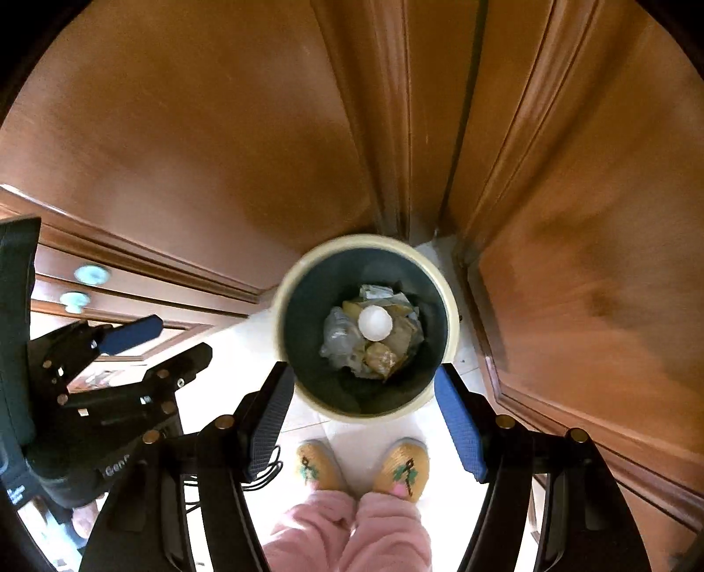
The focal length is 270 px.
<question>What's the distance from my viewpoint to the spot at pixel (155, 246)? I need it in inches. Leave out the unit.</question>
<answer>8.7</answer>
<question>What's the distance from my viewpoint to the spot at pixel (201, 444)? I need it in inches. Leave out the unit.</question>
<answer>2.4</answer>
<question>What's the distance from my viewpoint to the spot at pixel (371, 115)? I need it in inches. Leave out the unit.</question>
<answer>7.4</answer>
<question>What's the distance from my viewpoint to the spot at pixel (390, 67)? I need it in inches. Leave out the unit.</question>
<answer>5.5</answer>
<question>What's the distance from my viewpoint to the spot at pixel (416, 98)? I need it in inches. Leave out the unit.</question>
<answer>6.9</answer>
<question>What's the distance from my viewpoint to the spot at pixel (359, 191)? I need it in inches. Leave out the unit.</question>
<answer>11.6</answer>
